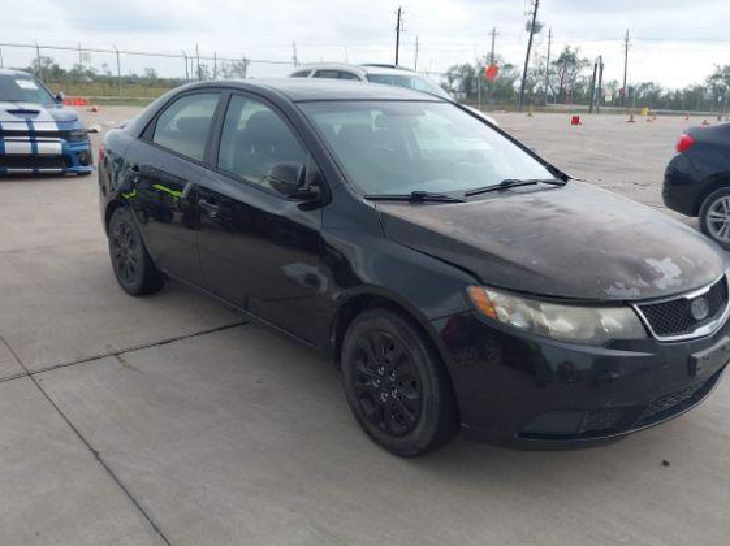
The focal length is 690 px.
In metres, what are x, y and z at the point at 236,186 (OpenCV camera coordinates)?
(-0.69, -0.46, 3.70)

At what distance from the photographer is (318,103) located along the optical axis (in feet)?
12.0

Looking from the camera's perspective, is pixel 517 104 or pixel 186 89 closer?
pixel 186 89

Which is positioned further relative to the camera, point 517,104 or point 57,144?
point 517,104

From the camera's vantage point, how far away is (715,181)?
666 cm

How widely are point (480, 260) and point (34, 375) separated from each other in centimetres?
254

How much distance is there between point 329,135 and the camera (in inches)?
135

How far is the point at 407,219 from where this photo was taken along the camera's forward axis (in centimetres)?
296

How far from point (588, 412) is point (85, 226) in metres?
5.99

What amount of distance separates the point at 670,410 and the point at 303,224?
1.79 m

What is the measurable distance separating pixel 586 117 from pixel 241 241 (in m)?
39.8

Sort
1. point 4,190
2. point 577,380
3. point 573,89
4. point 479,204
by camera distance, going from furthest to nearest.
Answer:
point 573,89, point 4,190, point 479,204, point 577,380

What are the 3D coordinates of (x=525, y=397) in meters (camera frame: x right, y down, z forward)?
(0.59, 0.46, 2.51)

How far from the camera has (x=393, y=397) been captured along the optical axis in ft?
9.62

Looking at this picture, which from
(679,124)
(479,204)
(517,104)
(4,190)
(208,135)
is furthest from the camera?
(517,104)

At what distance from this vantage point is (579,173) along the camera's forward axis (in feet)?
38.7

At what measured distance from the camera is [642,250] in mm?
2828

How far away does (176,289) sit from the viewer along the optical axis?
5.18m

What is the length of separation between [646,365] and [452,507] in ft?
3.00

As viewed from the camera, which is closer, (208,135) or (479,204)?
(479,204)

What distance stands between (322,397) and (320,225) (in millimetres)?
931

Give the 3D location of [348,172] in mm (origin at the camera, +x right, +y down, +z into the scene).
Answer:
(-80, -478, 3277)

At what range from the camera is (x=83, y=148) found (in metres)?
10.0
